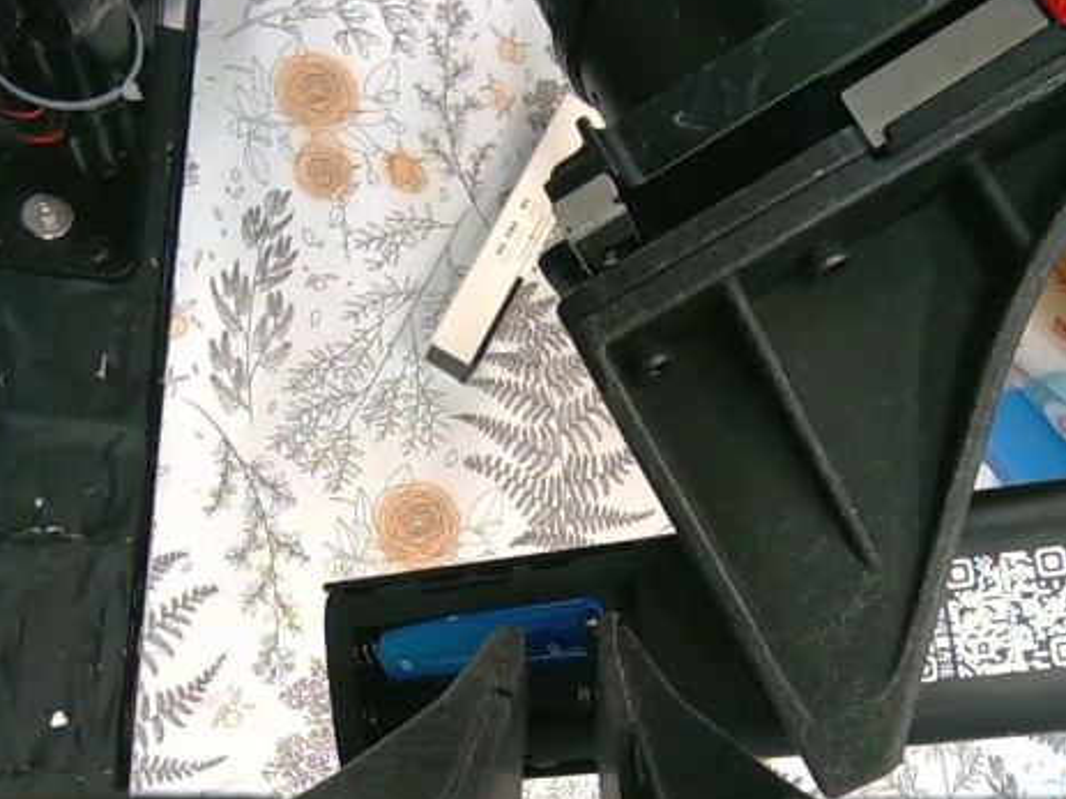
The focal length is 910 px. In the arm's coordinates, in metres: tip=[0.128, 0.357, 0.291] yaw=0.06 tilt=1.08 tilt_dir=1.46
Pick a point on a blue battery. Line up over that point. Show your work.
Blue battery: pixel (422, 652)
Spot straight below the gripper: (556, 642)
Error right in the image ≈ -0.020 m
Error up in the image ≈ -0.002 m
Image right, in the arm's axes = (cos(yaw), sin(yaw)) = (cos(0.06), sin(0.06)) = (0.998, 0.060)
Image up, in the arm's axes = (-sin(yaw), cos(yaw)) = (-0.060, 0.998)
Move = error right · image right + error up · image up = -0.020 · (0.998, 0.060) + (-0.002) · (-0.060, 0.998) = (-0.020, -0.003) m
New position = tip + move = (0.128, 0.357) + (-0.020, -0.003) = (0.108, 0.354) m
Length of the move = √((-0.020)² + (-0.003)²) = 0.02022 m
Lined up already (within 0.02 m)? 0.02022 ≥ 0.02, so no
